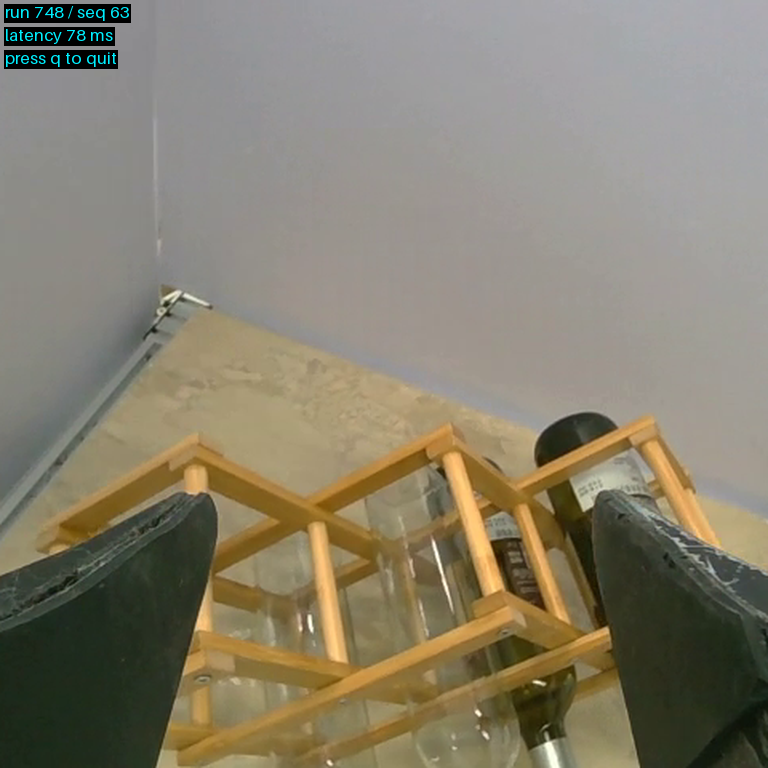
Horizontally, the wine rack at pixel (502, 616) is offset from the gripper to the right.
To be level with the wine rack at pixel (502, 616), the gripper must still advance 2.8 in.
